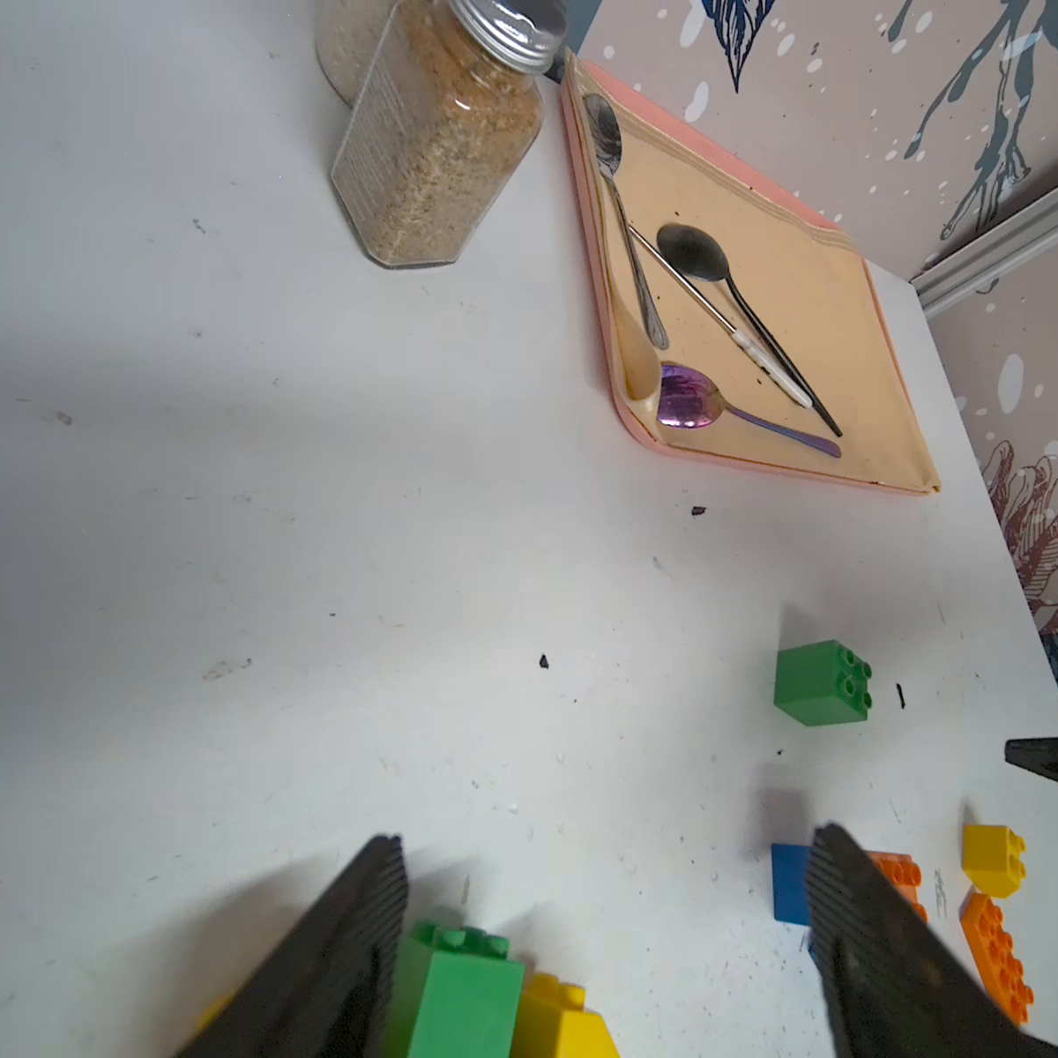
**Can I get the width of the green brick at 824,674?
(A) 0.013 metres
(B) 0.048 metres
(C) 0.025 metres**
B

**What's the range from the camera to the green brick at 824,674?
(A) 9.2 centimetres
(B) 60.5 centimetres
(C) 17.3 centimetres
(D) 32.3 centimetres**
D

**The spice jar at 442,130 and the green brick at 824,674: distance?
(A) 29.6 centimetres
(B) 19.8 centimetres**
A

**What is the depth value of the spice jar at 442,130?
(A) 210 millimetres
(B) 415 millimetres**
A

